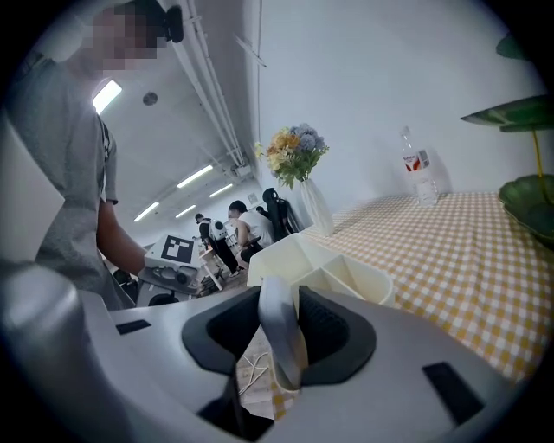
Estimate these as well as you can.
### Say the depth of pixel column 277, row 129. Tell me briefly.
About 1.210 metres.

### Estimate depth: pixel column 305, row 125. Answer in a sentence.
It's roughly 0.359 metres from the lens.

### Relative to the camera, is pixel column 294, row 142 nearer than pixel column 211, row 303?
no

